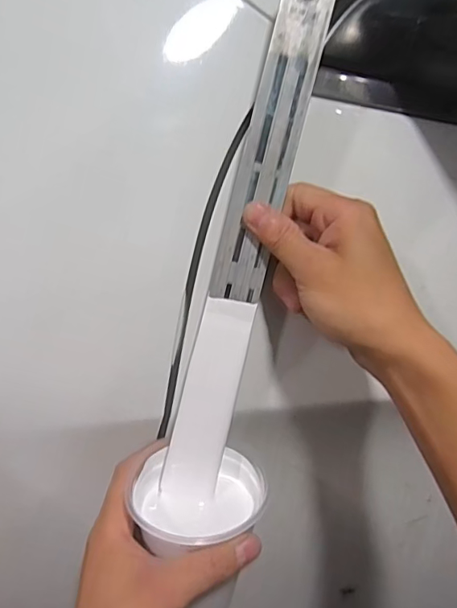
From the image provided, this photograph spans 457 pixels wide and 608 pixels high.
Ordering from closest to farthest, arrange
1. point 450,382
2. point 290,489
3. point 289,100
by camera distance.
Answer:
1. point 450,382
2. point 289,100
3. point 290,489

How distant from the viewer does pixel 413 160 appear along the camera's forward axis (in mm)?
356

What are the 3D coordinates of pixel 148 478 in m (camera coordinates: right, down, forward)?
(-0.052, 0.113, 0.326)

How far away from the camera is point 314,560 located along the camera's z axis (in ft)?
1.462

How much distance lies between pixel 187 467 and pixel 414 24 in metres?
0.321

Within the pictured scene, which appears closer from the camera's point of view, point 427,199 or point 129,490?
point 129,490

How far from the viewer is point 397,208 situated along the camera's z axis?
1.152 ft

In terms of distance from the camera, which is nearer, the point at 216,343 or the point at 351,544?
the point at 216,343

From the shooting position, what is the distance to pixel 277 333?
1.121ft

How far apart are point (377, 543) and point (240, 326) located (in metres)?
0.274

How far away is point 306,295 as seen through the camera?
0.279 meters

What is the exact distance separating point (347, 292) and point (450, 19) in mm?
193

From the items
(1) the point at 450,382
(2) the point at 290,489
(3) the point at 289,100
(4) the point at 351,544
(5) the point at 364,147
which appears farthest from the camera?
(4) the point at 351,544

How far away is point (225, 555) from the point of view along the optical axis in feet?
0.927

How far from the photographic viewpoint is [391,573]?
1.563ft

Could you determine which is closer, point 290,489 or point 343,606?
point 290,489

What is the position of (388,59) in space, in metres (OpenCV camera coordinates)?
(0.110, -0.169, 0.345)

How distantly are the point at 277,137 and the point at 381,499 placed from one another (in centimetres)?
31.0

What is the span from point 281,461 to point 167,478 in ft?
0.337

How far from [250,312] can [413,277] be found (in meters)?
0.128

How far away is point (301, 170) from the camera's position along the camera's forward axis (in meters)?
0.347

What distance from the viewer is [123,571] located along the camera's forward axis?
27.5cm

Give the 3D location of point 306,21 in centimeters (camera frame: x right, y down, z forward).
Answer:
(4.6, -16.6, 29.4)
